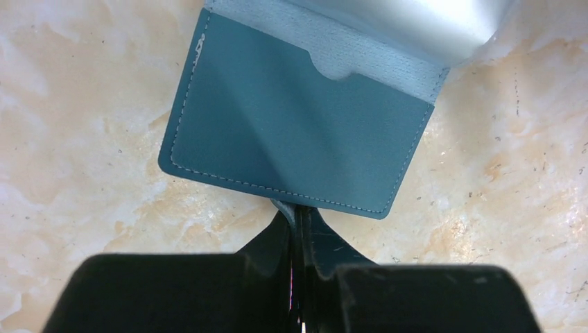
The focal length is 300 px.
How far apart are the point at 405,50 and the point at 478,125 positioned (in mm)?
60

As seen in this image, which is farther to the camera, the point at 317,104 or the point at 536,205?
the point at 536,205

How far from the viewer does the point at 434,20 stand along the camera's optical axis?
0.357 feet

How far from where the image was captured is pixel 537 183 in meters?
0.16

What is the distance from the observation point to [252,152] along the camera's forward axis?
10.7 cm

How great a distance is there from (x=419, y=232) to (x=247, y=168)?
0.11m

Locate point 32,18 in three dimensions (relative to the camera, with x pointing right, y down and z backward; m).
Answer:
(-0.101, -0.056, -0.113)

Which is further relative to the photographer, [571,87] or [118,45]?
[571,87]

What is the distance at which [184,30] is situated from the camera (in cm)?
11.9

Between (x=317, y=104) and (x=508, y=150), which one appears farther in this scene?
(x=508, y=150)

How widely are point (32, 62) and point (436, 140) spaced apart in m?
0.18

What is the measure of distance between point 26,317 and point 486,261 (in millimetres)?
268

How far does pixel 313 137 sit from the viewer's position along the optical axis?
11.3cm

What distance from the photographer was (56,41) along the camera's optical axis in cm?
11.7

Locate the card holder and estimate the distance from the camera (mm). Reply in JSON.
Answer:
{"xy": [290, 139], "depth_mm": 111}

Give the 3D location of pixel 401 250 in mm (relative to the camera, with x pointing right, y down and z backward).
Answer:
(59, 48, -170)

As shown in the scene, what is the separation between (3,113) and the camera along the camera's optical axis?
12.5 centimetres

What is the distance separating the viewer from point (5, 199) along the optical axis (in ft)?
0.46
